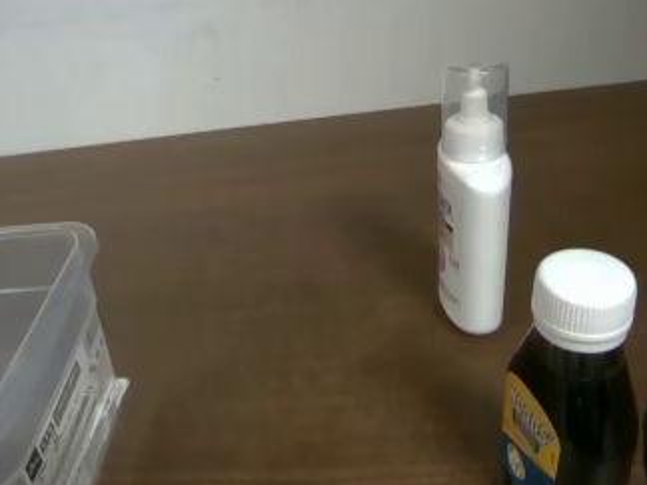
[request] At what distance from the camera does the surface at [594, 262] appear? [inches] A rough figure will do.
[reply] The surface at [594, 262] sits about 9 inches away.
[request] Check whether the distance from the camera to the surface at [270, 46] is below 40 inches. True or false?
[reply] true
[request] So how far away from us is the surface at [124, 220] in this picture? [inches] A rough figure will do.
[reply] Around 19 inches.
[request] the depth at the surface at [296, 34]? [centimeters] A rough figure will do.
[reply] Estimated at 58 centimeters.
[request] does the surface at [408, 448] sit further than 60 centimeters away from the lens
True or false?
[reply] false
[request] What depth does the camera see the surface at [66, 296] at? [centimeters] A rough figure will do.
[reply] Maybe 26 centimeters.
